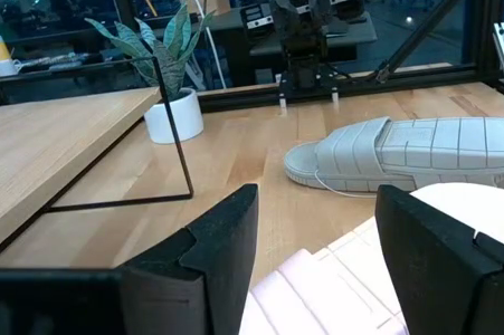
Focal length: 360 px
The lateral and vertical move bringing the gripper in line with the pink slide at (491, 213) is 14 cm right and 9 cm down.
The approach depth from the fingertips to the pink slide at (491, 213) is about 13 cm.
